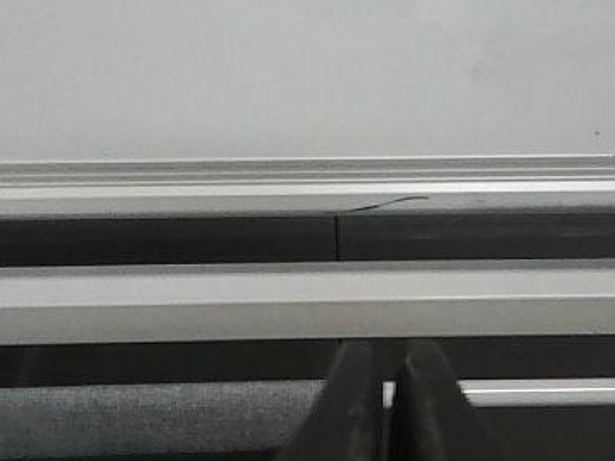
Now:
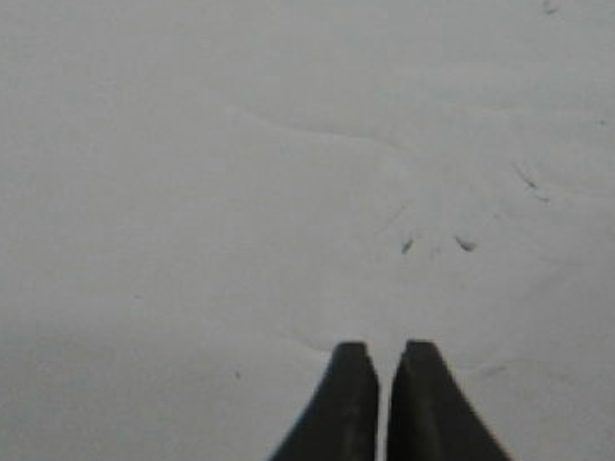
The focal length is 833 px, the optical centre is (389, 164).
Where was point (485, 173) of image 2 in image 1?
out of view
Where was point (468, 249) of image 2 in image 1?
out of view
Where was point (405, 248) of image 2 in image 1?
out of view
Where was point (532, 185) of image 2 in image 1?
out of view
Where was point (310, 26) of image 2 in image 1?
out of view
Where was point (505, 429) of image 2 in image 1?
out of view
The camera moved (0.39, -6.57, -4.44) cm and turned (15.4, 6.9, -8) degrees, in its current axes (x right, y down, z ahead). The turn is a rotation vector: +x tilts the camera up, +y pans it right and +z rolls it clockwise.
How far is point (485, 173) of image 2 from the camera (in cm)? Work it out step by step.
In image 1: out of view, so can't triangulate
Estimated depth ≈ 25.0 cm
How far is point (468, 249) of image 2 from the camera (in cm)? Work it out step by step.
In image 1: out of view, so can't triangulate
Estimated depth ≈ 25.8 cm
